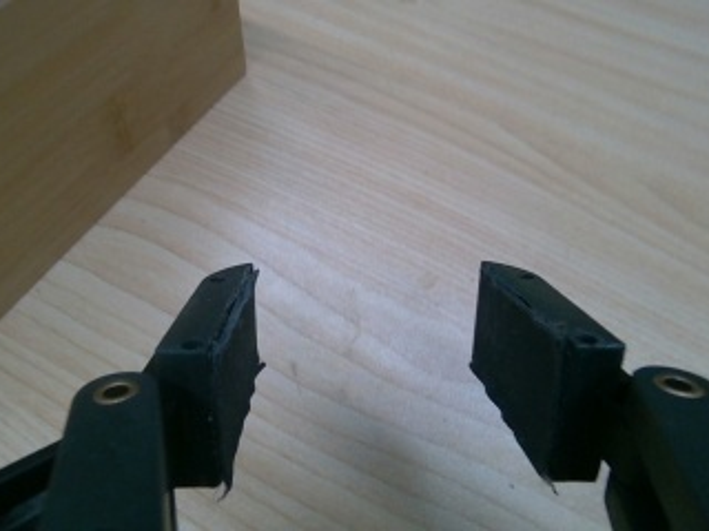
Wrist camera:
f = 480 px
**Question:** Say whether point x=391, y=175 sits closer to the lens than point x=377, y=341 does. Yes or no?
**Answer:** no

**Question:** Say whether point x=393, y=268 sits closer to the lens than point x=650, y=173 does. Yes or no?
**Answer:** yes

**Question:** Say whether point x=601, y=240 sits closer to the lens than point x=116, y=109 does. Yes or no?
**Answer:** no

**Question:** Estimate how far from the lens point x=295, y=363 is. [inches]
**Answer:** 5.6 inches

